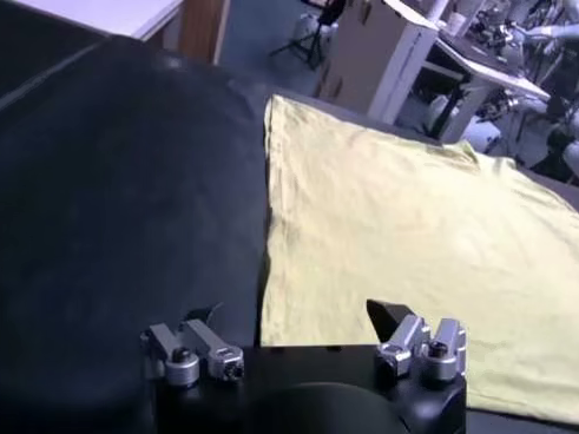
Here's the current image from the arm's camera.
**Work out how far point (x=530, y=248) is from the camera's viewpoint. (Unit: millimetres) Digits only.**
528

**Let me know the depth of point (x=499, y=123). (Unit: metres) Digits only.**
3.723

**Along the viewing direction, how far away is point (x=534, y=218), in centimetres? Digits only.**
60.4

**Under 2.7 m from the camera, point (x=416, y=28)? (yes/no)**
Yes

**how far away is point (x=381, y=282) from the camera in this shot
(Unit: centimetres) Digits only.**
38.3

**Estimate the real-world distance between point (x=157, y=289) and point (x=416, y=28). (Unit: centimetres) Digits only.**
118.8

